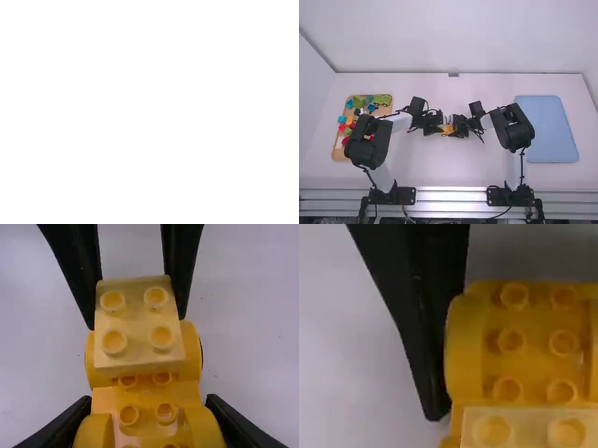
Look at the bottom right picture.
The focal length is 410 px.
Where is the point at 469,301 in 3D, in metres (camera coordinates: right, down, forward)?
(0.006, -0.009, 0.110)

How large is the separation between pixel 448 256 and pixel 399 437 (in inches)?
2.55

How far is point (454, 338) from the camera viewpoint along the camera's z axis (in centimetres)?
10.7

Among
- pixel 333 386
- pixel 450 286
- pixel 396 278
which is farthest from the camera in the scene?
pixel 333 386

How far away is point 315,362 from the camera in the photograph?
0.16m

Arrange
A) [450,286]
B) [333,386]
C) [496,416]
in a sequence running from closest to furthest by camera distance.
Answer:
[496,416] < [450,286] < [333,386]

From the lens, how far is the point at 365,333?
164mm

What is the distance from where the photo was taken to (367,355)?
6.33 inches

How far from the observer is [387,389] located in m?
0.15

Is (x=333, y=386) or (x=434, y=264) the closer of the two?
(x=434, y=264)

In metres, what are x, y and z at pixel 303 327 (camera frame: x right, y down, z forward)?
(-0.055, -0.003, 0.171)

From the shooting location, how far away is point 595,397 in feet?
0.33

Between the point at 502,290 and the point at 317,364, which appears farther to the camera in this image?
the point at 317,364

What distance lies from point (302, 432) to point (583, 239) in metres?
0.13

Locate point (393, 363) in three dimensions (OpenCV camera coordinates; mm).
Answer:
(-20, 10, 157)

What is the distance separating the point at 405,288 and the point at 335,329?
0.218 ft

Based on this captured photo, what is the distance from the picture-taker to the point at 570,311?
107 mm

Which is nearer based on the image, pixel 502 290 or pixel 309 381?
pixel 502 290

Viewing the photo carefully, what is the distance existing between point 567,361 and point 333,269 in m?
0.11

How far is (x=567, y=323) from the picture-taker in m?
0.10

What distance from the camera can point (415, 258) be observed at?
0.347 ft

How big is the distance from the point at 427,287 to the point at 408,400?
0.176 ft

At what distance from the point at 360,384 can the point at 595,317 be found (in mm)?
92
